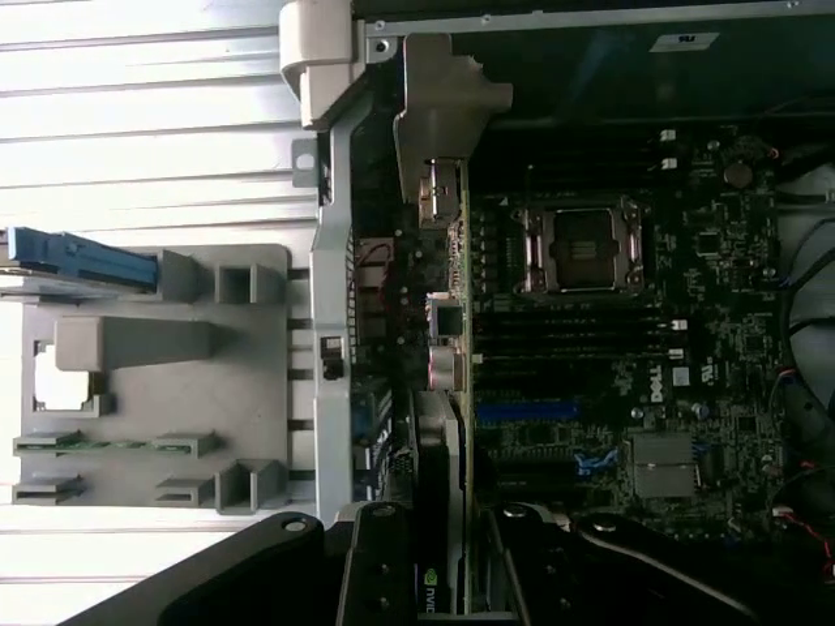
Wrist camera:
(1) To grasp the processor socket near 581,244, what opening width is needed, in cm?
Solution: approximately 8.3 cm
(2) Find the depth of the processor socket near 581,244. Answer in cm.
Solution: approximately 37.6 cm
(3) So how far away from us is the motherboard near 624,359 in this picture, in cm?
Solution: approximately 37.3 cm
